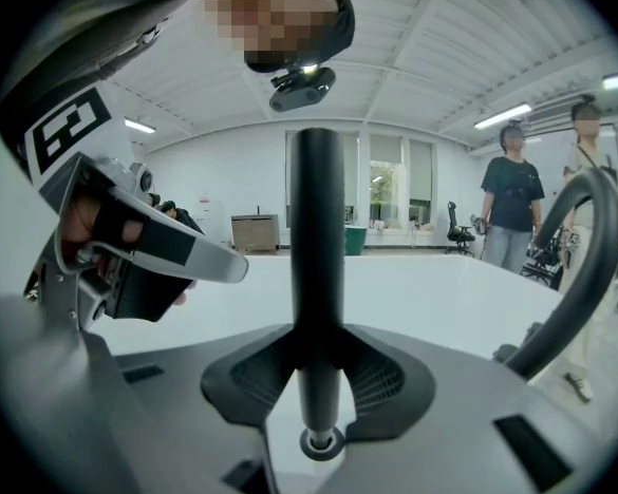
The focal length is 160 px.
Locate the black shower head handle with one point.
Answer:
(318, 248)

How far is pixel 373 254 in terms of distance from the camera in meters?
2.77

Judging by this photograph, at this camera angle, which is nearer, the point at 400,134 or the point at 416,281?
the point at 416,281

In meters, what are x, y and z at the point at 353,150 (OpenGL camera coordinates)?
(0.892, 2.004, -2.899)

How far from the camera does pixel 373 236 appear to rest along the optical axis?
3138mm

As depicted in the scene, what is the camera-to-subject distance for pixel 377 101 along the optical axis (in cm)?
187.4

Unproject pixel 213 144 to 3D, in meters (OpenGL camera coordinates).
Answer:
(-2.066, 2.174, -2.803)

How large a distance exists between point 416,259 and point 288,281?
0.62 metres

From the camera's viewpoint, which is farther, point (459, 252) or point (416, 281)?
point (459, 252)

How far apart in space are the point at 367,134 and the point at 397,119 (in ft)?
2.36

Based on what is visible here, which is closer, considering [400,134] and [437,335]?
[437,335]

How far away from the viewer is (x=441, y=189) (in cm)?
277.3

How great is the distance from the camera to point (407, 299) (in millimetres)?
683

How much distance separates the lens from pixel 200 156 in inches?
112.84

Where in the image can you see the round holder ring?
[321,443]

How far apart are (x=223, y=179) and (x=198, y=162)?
0.81 meters

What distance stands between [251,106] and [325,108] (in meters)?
1.38

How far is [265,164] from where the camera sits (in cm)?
292.0

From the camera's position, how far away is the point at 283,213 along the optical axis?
3142 millimetres
